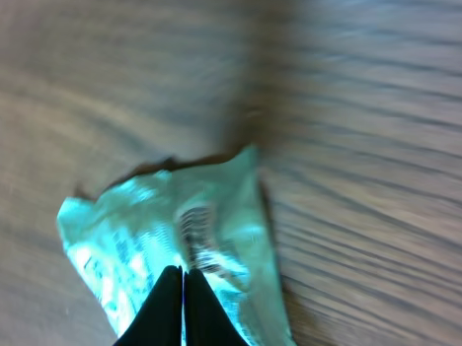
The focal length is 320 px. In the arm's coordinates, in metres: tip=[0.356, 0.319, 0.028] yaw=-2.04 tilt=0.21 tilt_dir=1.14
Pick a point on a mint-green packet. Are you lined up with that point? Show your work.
Mint-green packet: pixel (180, 217)
Spot straight below the gripper: (198, 234)
Gap right in the picture ≈ -0.007 m
Gap up in the picture ≈ 0.005 m
Picture right, in the arm's axes = (cos(yaw), sin(yaw)) = (cos(-2.04), sin(-2.04)) = (-0.452, -0.892)
Picture up, in the arm's axes = (-sin(yaw), cos(yaw)) = (0.892, -0.452)
Move = gap right * picture right + gap up * picture up = -0.007 * (-0.452, -0.892) + 0.005 * (0.892, -0.452) = (0.008, 0.004) m
Goal = tip + move = (0.356, 0.319) + (0.008, 0.004) = (0.364, 0.323) m
Distance to move = sqrt(0.008^2 + 0.004^2) = 0.009 m
Lined up (within 0.02 m)? 0.009 < 0.02, so yes
